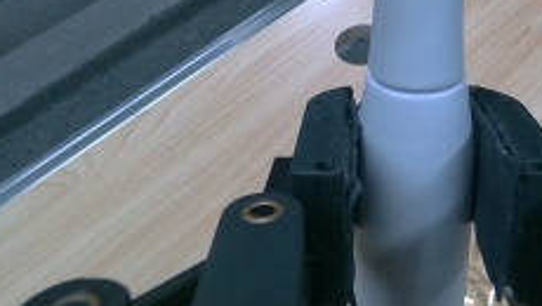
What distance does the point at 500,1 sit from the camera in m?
0.436

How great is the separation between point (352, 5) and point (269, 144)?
167mm

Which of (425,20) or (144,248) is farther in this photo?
(144,248)

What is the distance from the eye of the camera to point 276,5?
1421 mm

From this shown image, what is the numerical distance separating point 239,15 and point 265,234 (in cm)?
142.7

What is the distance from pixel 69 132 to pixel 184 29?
39.7 centimetres

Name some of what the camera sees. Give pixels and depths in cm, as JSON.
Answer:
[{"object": "handle", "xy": [413, 161], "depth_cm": 8.6}]

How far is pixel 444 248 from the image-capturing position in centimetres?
9.4

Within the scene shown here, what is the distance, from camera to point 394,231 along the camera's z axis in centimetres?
9.3

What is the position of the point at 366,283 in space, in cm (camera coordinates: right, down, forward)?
(2.0, 2.7, 10.7)

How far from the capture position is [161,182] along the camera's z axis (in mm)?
422

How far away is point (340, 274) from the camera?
8.0cm

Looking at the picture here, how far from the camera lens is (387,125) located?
0.280ft

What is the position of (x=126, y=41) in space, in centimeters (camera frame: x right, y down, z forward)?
(-39.2, -31.2, 147.1)

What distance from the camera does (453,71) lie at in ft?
0.265

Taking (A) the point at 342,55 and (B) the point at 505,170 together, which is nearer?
(B) the point at 505,170

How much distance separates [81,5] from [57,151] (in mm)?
508

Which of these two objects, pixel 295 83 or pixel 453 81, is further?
pixel 295 83
